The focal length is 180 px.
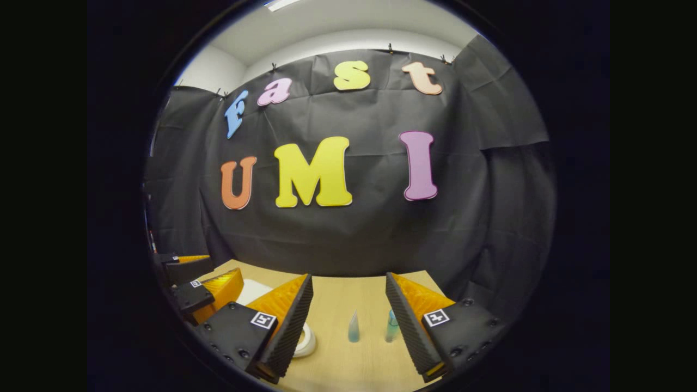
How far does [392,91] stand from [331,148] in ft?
1.603

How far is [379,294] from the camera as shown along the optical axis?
583 millimetres

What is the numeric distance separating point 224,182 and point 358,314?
1.062 meters

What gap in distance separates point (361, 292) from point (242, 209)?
0.783 metres

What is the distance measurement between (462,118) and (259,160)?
1145 millimetres

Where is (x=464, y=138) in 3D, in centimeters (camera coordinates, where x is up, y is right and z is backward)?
(36.5, 60.2, -70.4)

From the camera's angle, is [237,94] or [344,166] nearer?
[344,166]

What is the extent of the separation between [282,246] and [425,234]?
26.84 inches

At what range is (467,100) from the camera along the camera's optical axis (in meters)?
0.708

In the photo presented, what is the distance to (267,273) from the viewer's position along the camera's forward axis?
29.65 inches

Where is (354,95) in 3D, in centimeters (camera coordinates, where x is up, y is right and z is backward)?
(61.3, 2.2, -73.6)

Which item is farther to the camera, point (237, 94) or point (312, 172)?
point (237, 94)

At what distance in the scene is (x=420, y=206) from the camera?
690 mm

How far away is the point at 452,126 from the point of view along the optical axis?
2.264 ft

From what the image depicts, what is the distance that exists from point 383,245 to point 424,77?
3.520 feet

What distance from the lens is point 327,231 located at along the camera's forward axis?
72.5 centimetres

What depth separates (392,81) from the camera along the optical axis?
70.3 centimetres

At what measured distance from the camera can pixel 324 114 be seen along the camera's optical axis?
0.755 meters

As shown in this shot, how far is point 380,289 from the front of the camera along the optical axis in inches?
24.57

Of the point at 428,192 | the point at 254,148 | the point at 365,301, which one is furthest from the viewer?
the point at 254,148

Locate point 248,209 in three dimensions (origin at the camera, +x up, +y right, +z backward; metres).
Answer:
(-0.062, -0.554, -0.825)

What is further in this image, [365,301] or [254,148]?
[254,148]

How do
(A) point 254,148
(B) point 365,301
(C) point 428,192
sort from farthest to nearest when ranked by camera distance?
(A) point 254,148, (C) point 428,192, (B) point 365,301
